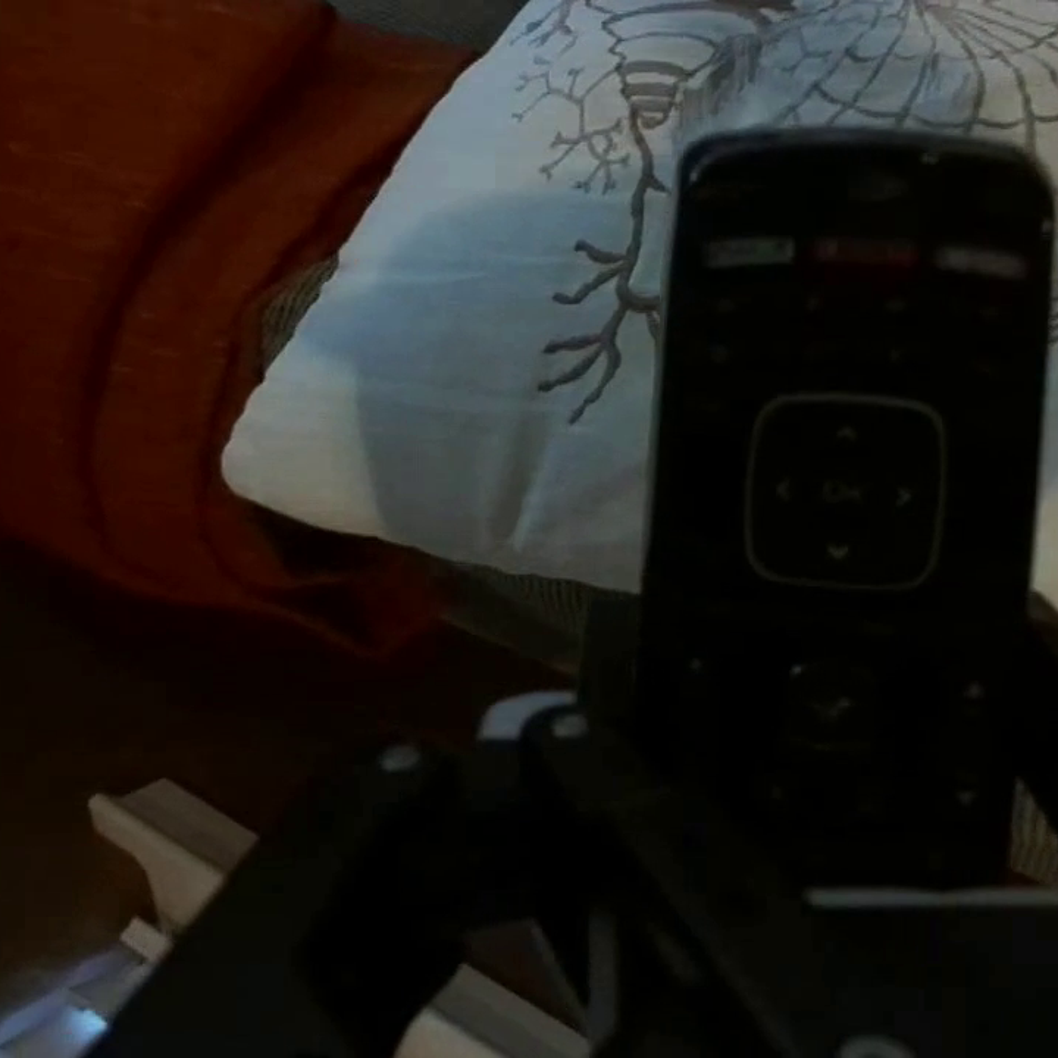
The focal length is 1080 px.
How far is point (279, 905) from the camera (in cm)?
9.4
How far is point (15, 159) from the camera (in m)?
0.57
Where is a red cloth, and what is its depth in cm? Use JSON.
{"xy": [8, 193], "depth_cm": 55.9}
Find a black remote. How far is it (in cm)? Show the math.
Pixel: (857, 284)
Opposite edges: (816, 862), (869, 132)
Size in pixels = √((869 − 816)² + (862 − 132)²) = 732 px
Physical size ≈ 10.0 cm
Distance = focal length × physical size ÷ size in pixels = 1080 × 10.0 ÷ 732 = 14.8 cm
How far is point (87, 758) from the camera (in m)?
0.73
